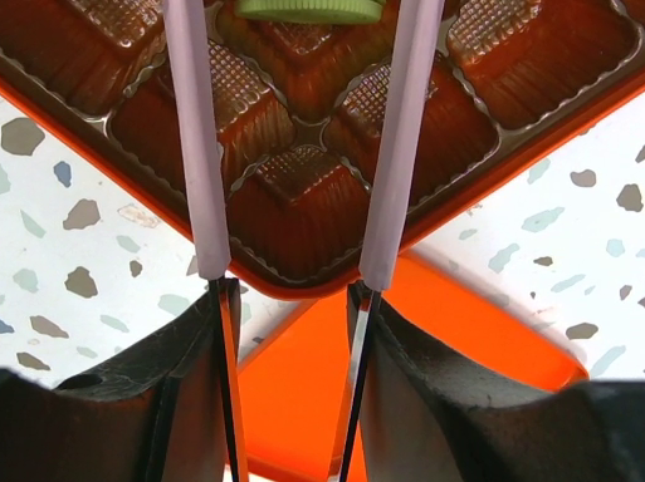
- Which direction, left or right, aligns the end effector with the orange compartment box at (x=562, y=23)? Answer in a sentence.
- The orange compartment box at (x=562, y=23) lies to the gripper's right.
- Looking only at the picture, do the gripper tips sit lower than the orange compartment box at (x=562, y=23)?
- Yes.
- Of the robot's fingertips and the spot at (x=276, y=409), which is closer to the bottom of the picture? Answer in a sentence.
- The spot at (x=276, y=409) is closer to the bottom edge than the robot's fingertips.
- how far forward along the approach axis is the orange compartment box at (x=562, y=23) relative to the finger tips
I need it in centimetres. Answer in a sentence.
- Along where the gripper points, the separation between its tips and the orange compartment box at (x=562, y=23) is 6.5 cm.
